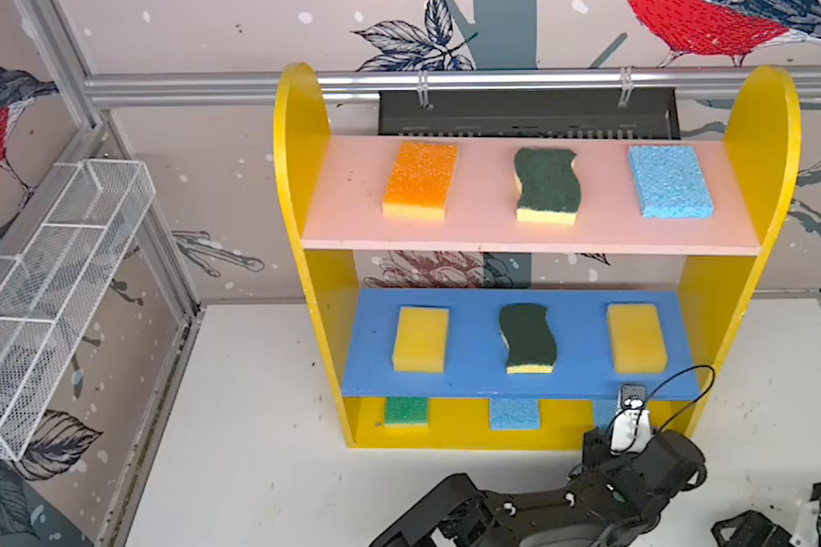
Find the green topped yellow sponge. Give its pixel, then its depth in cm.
(402, 411), 105.1 cm
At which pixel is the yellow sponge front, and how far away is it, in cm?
(639, 347), 94.3 cm
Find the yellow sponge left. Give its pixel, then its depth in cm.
(419, 348), 94.5 cm
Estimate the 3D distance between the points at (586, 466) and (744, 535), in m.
0.220
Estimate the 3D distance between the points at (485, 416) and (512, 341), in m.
0.145
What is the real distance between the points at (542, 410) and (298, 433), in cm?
37.8
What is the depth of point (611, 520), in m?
0.712
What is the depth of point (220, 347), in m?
1.173
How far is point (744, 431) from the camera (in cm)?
106.7
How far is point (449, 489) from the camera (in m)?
0.605
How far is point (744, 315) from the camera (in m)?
0.796
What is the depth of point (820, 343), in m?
1.178
